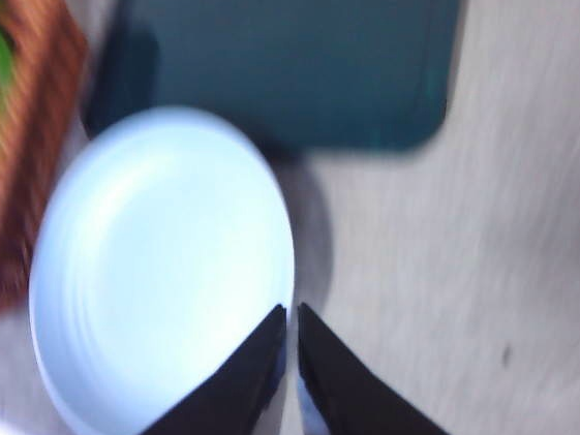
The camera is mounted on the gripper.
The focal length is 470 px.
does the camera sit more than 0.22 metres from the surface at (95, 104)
yes

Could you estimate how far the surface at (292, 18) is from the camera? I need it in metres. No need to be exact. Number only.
0.29

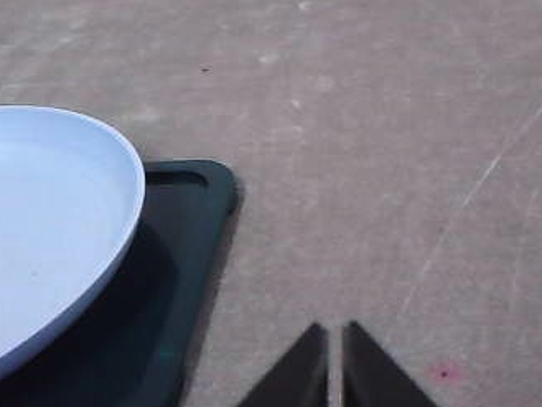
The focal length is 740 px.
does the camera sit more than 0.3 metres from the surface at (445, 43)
yes

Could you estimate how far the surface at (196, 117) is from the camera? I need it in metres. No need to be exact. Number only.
0.42

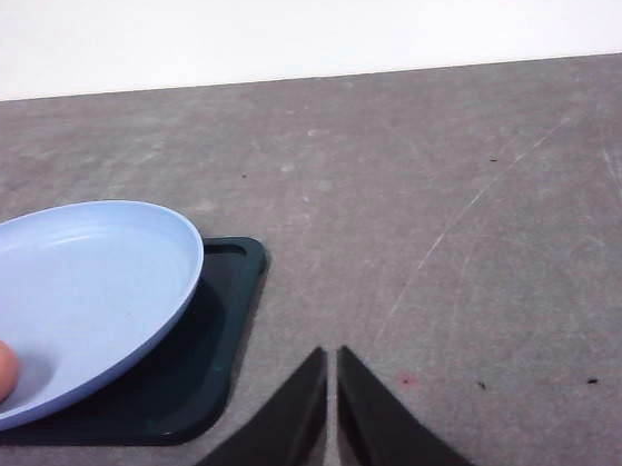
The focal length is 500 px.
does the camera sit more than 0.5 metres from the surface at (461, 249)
no

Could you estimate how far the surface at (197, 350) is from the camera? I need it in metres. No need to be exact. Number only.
0.28

